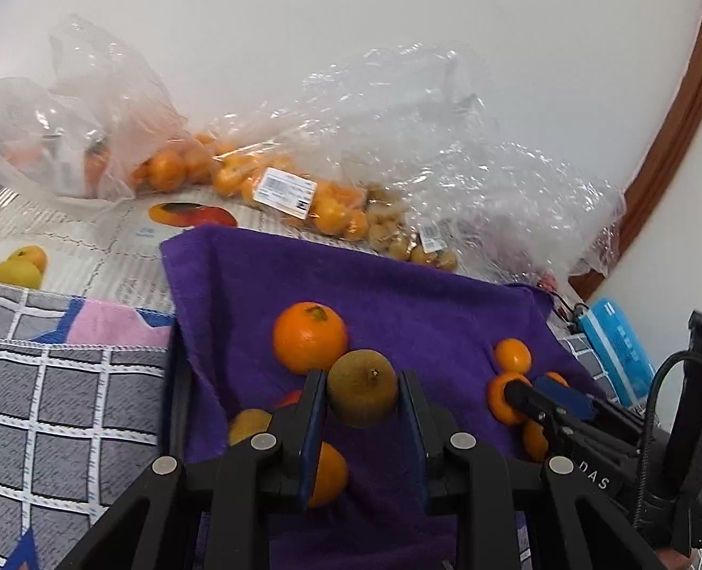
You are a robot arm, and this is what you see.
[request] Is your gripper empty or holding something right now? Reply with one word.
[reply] Holding
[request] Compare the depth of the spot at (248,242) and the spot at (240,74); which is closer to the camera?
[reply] the spot at (248,242)
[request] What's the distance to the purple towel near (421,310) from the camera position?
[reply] roughly 27.9 cm
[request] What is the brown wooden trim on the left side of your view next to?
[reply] The brown wooden trim is on the right side of the view, not the left, and it is next to the pale wall.
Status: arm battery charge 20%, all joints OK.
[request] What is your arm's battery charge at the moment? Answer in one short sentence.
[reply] My arm's battery charge is 20%.
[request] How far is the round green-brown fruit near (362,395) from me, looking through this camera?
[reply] roughly 10.5 cm
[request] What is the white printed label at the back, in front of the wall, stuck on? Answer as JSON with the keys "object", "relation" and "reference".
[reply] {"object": "white printed label", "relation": "on", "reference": "clear plastic bag of orange fruit"}
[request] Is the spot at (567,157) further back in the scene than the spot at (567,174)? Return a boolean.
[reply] true
